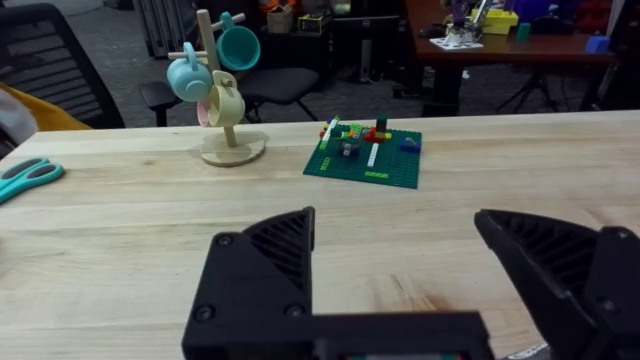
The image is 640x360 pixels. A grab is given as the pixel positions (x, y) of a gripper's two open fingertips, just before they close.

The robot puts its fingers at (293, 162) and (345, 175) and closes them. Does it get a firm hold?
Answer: No

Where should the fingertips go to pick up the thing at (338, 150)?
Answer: [[316, 142], [363, 155]]

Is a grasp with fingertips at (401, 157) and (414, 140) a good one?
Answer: Yes

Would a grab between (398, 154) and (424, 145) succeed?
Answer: Yes

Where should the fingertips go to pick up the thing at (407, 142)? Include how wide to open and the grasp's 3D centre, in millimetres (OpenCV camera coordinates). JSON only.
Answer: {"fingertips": [[391, 148], [427, 149]], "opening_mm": 55, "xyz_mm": [144, -54, 566]}

